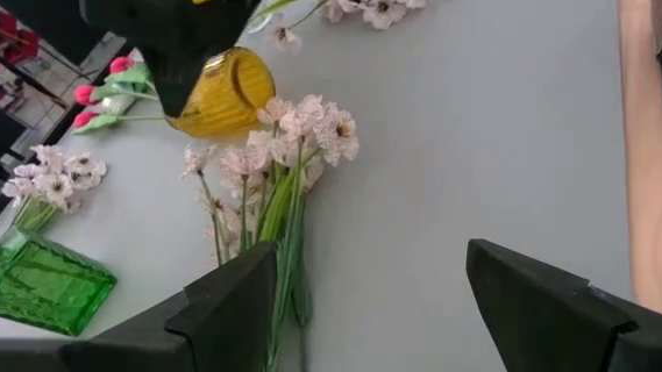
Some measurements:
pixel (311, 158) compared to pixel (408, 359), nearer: pixel (408, 359)
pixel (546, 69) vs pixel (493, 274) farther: pixel (546, 69)
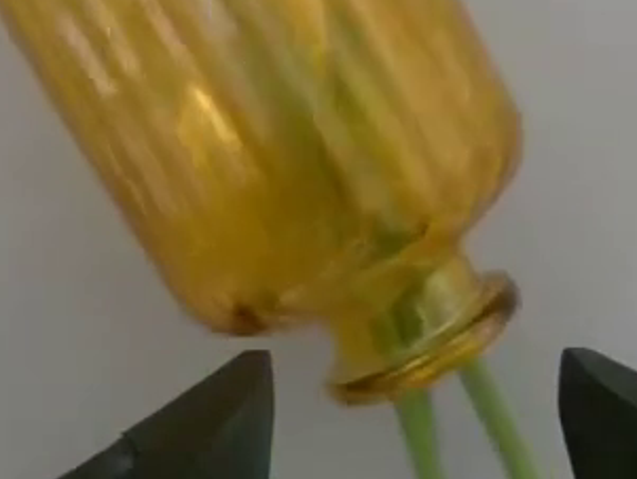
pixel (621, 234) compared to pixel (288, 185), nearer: pixel (288, 185)
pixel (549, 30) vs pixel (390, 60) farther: pixel (549, 30)
